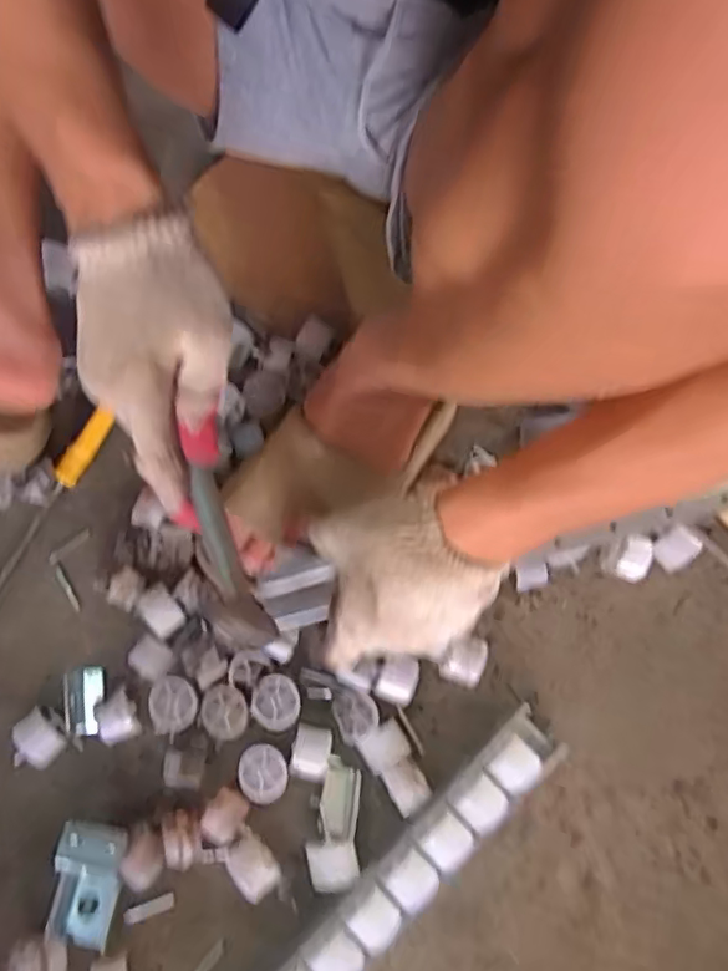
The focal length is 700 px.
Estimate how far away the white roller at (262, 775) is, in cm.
51.8
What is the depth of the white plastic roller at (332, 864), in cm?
50.2
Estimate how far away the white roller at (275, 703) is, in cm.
53.0
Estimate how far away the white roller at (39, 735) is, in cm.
52.3
